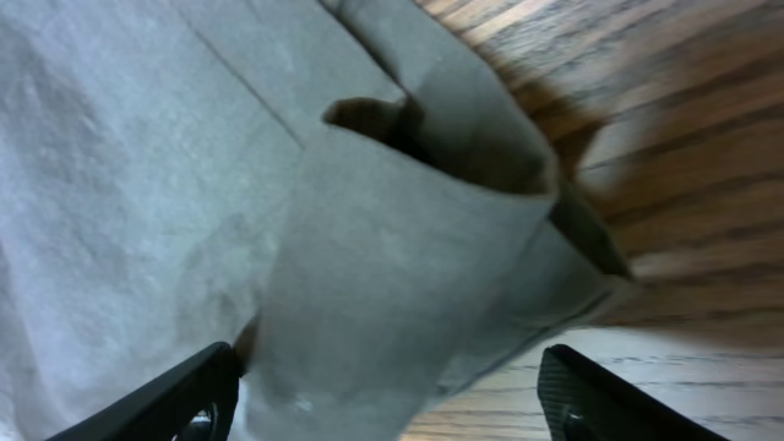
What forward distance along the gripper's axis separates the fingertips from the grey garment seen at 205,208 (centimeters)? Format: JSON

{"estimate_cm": 5.8}

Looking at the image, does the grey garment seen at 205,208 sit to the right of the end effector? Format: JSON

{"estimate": false}

